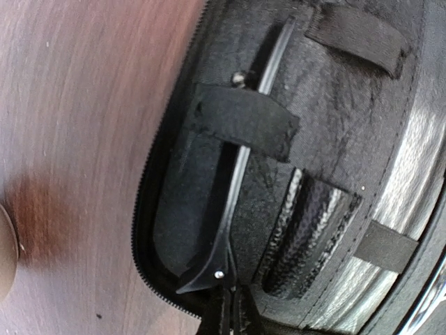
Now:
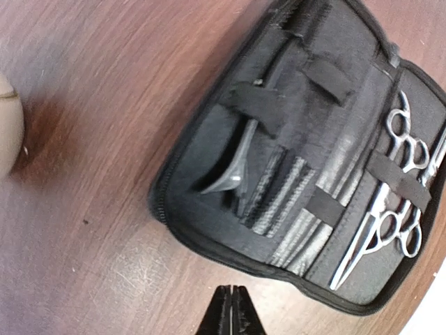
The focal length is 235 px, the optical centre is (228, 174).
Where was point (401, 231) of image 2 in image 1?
out of view
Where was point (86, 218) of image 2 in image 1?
[97, 312]
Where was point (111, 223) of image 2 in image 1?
[123, 318]
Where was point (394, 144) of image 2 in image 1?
out of view
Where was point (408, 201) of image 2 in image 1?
out of view
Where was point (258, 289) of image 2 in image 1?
out of view
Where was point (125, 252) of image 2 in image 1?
out of view
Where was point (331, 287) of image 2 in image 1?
out of view
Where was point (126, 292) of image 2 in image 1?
out of view
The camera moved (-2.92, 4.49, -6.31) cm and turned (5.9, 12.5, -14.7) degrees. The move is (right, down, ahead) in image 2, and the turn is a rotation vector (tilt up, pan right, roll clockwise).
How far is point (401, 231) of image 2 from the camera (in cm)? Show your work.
In image 1: out of view, so can't triangulate
Depth ≈ 15.3 cm
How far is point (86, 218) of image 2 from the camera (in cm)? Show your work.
In image 1: (97, 312)
Lens distortion: too large to triangulate
Depth ≈ 15.7 cm
